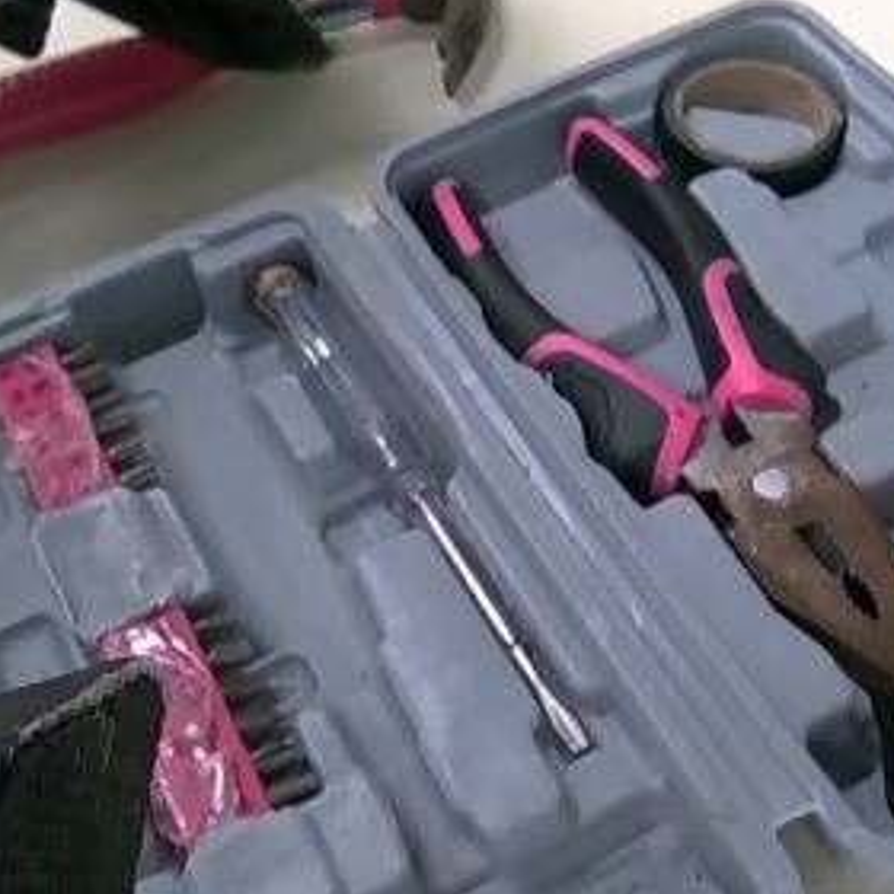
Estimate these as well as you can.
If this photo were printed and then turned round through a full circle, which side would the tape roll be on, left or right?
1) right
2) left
1
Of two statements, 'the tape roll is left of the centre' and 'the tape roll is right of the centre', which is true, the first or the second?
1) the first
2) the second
2
